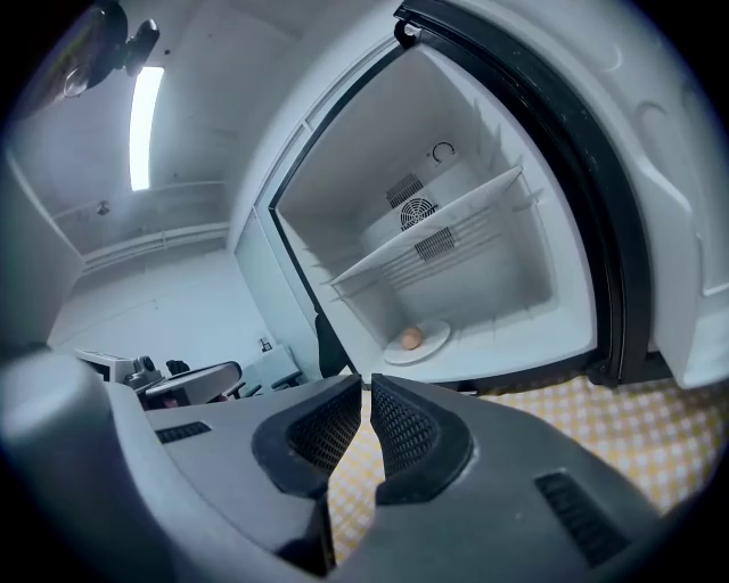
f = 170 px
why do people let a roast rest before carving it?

resting helps the meat hold on to its juices when it's cut.

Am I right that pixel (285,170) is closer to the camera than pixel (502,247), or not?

No.

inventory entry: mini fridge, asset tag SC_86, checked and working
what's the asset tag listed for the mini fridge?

the asset tag is SC_86.

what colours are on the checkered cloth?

yellow and white

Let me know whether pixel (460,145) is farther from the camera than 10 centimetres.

Yes.

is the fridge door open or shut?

the fridge door is open.

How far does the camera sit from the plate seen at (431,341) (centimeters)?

33.4

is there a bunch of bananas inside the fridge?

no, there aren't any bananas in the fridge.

